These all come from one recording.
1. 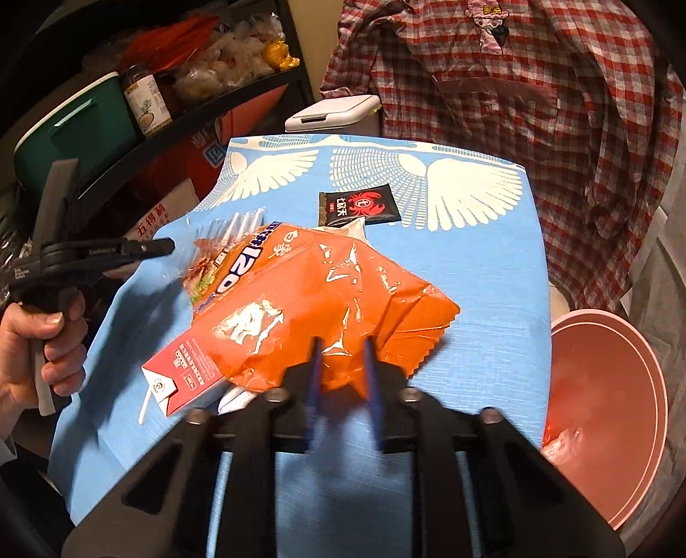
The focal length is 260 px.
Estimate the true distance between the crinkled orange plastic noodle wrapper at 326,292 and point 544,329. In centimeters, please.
roughly 16.0 centimetres
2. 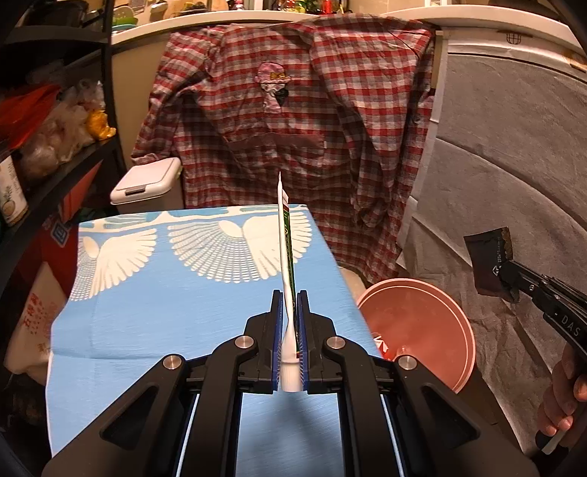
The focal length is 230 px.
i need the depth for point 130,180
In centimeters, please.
roughly 53.8 centimetres
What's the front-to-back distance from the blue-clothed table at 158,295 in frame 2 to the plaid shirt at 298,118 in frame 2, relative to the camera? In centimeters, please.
roughly 27.5 centimetres
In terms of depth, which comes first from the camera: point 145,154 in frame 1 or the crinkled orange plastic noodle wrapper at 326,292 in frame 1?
the crinkled orange plastic noodle wrapper at 326,292 in frame 1
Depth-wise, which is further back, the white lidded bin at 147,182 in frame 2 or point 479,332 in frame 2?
the white lidded bin at 147,182 in frame 2
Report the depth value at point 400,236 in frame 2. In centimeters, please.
roughly 54.9 centimetres
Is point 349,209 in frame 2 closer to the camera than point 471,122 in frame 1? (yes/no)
no
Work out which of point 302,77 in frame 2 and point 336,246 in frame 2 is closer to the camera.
point 302,77 in frame 2
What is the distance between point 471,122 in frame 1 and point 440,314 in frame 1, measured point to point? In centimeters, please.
roughly 58.2 centimetres
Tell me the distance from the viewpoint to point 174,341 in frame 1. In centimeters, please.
roughly 13.7 centimetres
